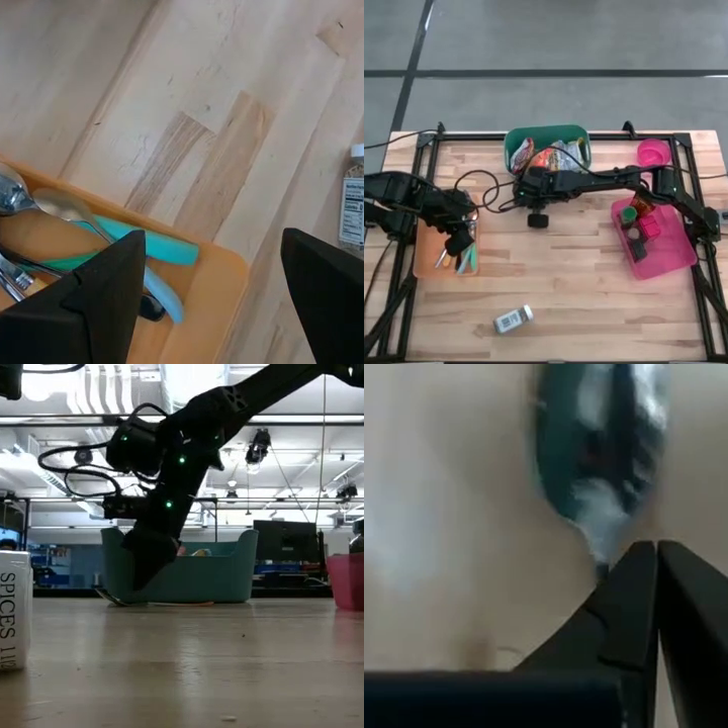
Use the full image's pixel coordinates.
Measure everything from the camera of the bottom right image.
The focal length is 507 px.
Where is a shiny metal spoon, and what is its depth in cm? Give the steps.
Pixel: (601, 417)
Endpoints: (533, 438), (665, 438)
Apparent span = 665 - 533 = 132 px
Actual span ≈ 3.0 cm
Distance = focal length × actual span / apparent span = 507 × 3.0 / 132 = 11.5 cm
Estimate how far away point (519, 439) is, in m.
0.12
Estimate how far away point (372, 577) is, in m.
0.11
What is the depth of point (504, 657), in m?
0.12
